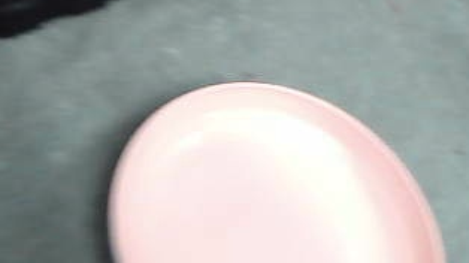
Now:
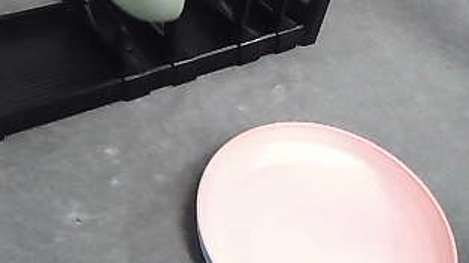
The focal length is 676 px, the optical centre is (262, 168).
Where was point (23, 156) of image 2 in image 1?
out of view
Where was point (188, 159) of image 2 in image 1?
[98, 128]
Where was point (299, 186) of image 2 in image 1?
[247, 166]
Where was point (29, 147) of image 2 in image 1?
out of view
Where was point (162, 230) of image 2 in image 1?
[63, 237]
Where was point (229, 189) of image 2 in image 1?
[156, 176]
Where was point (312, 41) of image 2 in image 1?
out of view
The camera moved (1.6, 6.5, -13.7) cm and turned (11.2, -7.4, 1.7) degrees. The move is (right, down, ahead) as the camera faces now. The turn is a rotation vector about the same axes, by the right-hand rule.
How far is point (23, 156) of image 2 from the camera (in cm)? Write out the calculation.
Match in image 1: out of view, so can't triangulate
Depth ~ 51.4 cm
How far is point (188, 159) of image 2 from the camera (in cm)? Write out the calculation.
Match in image 1: (98, 128)
Lens distortion: small
Without the rotation = (98, 128) rotated by (-11.2, 7.4, -1.7) degrees = (188, 264)
Parallax in y = 264 - 159 = 105 px
Pixels from centre = 264 - 168 = 96 px
Depth = (focal length * move down - pixels from centre * move ahead) / parallax = (676 * 6.5 - 96 * (-13.7)) / 105 = (4394 - (-1315.2)) / 105 = 5709.2 / 105 = 54.4 cm
